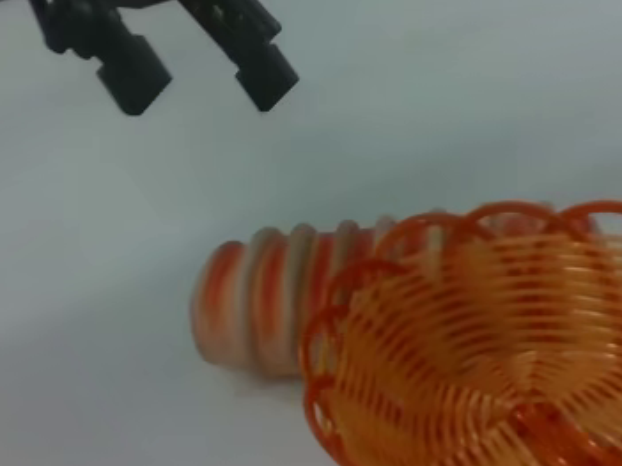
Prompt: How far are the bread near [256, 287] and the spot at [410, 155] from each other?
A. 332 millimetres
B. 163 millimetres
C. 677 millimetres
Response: B

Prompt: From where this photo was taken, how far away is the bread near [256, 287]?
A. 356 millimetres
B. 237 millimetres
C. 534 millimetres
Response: A

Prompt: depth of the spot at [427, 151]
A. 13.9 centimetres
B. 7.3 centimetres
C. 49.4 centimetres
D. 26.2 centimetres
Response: C

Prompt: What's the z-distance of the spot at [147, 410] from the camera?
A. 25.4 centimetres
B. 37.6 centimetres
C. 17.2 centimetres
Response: B

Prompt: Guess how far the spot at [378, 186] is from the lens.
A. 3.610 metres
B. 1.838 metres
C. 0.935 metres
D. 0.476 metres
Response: D

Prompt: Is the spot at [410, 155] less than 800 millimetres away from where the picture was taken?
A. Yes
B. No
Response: A

